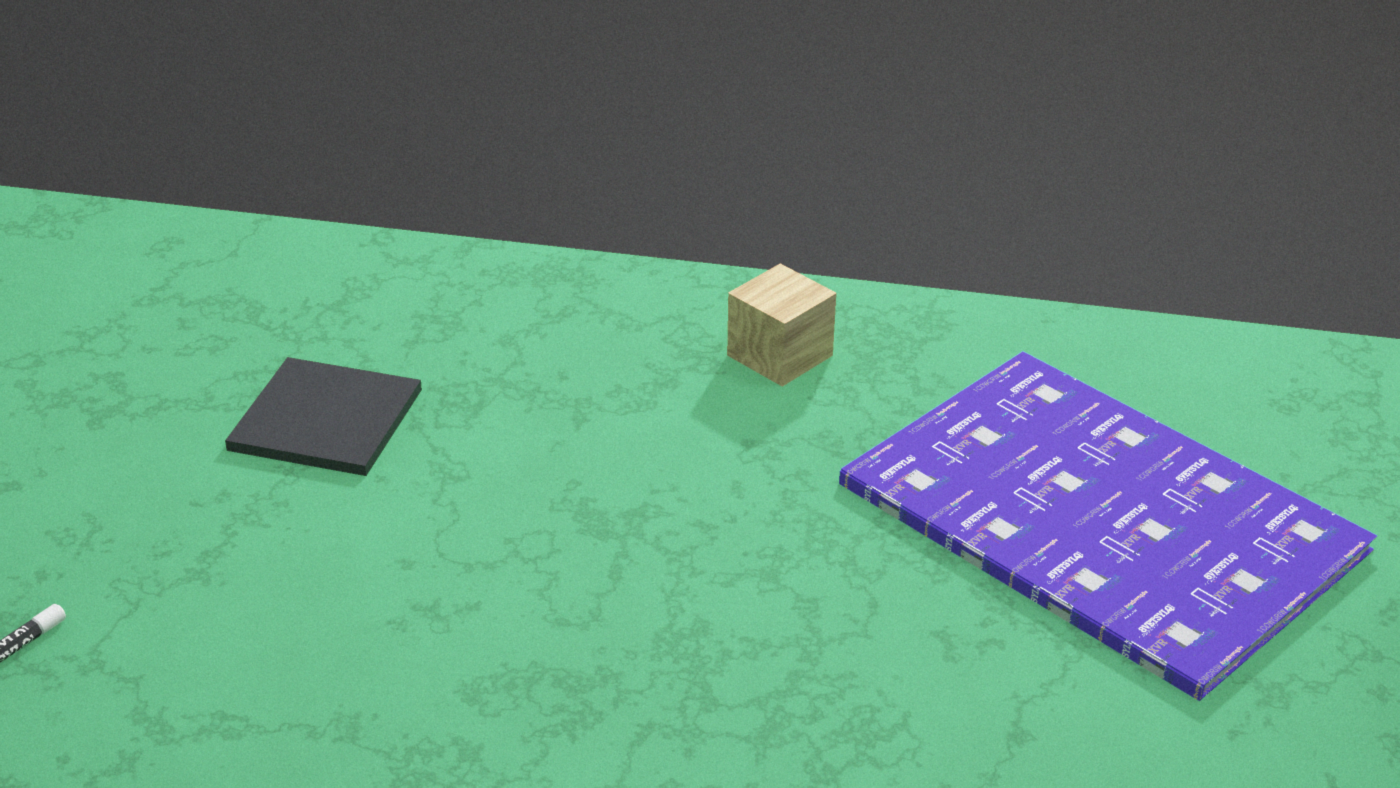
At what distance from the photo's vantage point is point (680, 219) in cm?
248.0

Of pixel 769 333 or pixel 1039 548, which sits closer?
pixel 1039 548

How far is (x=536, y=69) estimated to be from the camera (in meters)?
2.782

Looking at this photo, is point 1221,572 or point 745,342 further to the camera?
point 745,342

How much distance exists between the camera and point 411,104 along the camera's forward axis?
2.702 metres

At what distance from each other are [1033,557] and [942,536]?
45 mm

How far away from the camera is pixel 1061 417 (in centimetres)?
107.2

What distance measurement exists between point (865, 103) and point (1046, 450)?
5.624ft

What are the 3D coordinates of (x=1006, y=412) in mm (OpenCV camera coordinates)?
(157, 9, 1075)

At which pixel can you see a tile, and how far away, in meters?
(324, 416), 1.071 meters

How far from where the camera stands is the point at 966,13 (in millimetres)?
2929

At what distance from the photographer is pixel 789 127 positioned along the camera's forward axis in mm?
2662

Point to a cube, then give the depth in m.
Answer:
(781, 324), 1.085 m

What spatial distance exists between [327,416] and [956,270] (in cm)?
141.8

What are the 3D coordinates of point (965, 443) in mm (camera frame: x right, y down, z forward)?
(133, 25, 1053)

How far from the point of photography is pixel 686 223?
247.3 cm

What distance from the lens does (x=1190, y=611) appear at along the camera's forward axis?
37.55 inches

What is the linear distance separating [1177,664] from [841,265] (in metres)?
1.501

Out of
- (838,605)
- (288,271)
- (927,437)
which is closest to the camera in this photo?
(838,605)
